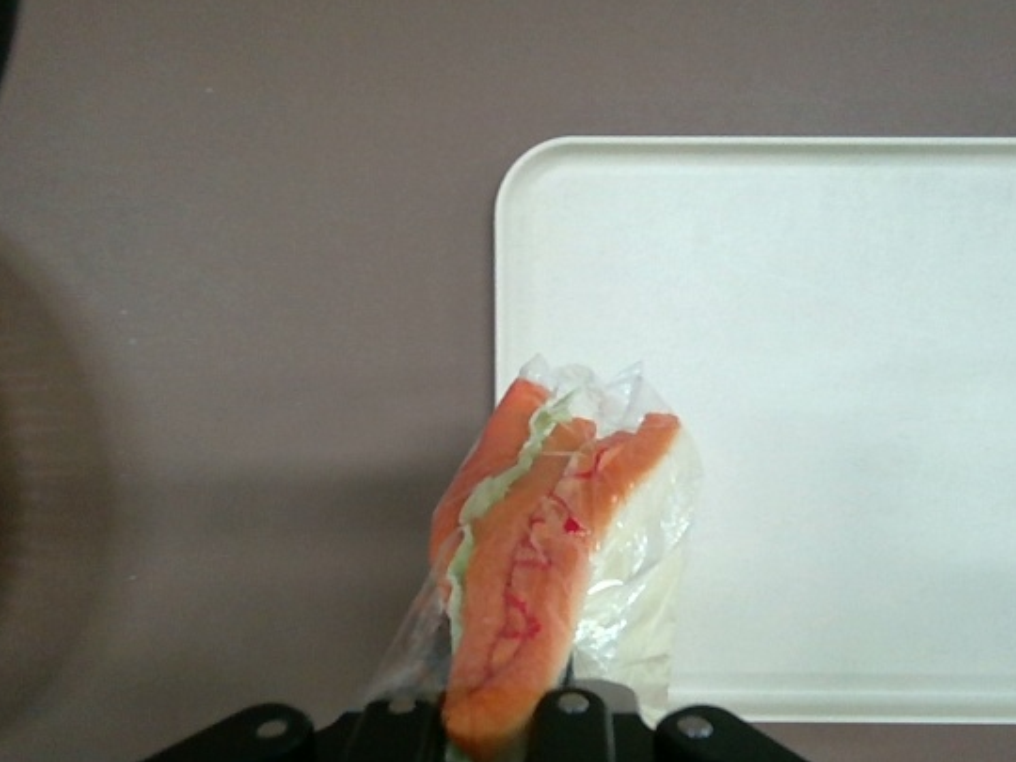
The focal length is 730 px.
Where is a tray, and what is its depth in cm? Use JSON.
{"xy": [900, 335], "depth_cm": 33.2}
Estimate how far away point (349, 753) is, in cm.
10.5
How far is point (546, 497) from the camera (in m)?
0.153
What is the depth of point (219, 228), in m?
0.337
